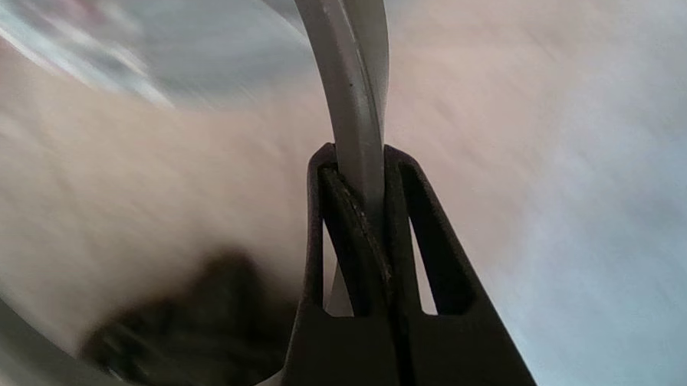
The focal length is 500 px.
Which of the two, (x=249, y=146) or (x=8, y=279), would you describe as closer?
(x=249, y=146)

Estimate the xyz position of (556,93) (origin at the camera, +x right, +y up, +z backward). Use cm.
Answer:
(22.8, 10.8, -52.9)

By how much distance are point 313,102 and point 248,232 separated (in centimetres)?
21.3

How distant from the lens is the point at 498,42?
0.496m

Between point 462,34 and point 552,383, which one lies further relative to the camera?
point 552,383

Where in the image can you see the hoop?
(339,20)

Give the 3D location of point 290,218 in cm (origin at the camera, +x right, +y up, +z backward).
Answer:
(-7.0, -3.3, -63.8)

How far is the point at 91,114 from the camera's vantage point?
0.561 metres

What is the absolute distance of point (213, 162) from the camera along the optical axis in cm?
59.4

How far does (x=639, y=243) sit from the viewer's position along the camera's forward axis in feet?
2.127

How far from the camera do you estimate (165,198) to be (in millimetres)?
630

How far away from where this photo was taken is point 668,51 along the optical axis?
497 mm

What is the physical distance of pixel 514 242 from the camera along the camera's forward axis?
658 millimetres

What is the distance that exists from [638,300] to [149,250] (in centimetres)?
69.9

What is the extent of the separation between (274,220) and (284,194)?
4.4 centimetres

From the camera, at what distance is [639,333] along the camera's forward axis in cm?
74.4

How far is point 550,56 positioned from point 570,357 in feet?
1.676

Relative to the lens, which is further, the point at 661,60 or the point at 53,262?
the point at 53,262
